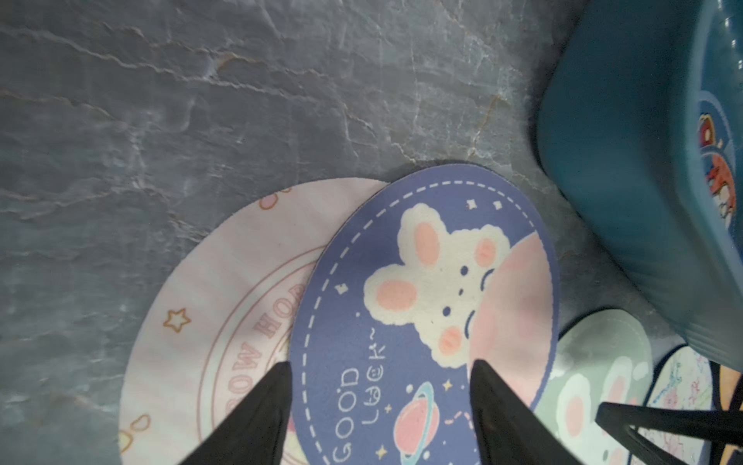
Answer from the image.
Please say if the teal storage box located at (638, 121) is on the left or right of the tool.
=> Right, judging by the image.
The teal storage box: how far in front of the fingers, along the direction the hand points? [mm]
=> Around 51 mm forward.
wrist view, how much up or down to line the jaws with the teal storage box? [mm]
=> That's 77 mm up, gripper frame.
